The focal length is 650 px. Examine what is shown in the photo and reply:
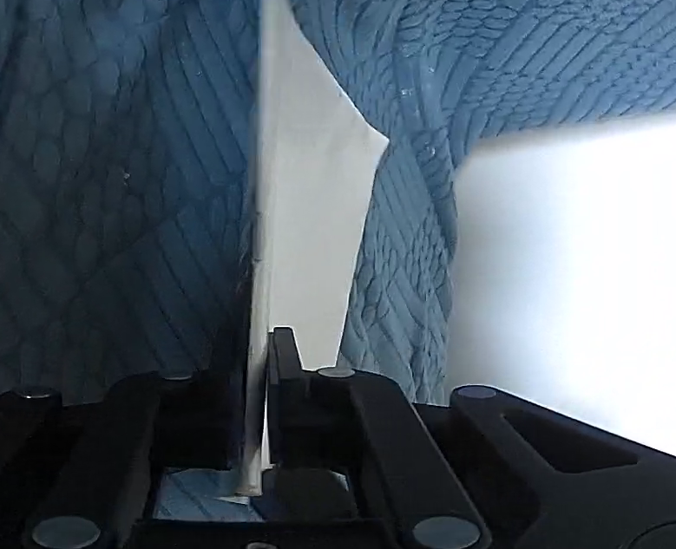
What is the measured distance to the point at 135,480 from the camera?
2.87 inches

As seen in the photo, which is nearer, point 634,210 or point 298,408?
point 298,408

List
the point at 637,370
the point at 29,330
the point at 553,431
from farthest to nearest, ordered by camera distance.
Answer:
the point at 637,370, the point at 29,330, the point at 553,431

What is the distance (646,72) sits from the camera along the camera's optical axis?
0.327 m

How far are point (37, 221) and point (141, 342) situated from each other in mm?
53

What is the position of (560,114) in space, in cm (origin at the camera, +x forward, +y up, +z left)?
(37.9, 9.5, -14.0)

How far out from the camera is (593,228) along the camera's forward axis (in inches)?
22.33

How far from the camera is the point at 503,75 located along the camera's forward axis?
342 millimetres

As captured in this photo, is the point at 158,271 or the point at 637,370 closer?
the point at 158,271

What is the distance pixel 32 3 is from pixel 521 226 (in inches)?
20.42

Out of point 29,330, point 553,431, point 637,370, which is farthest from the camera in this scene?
point 637,370

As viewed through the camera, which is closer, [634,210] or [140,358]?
[140,358]

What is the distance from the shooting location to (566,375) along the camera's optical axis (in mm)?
557

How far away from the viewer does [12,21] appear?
5.64 inches

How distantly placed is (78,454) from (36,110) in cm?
11.0

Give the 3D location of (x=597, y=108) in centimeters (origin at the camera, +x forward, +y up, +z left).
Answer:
(36.9, 9.7, -16.2)

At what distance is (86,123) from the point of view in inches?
6.47

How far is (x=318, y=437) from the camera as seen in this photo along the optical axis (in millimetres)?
106

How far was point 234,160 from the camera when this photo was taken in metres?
0.219

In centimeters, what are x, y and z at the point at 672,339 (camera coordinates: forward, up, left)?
(51.8, -6.3, -29.6)

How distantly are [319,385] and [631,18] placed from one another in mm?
265

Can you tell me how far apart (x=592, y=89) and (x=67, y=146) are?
30.0cm

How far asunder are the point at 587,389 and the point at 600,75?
30.8cm
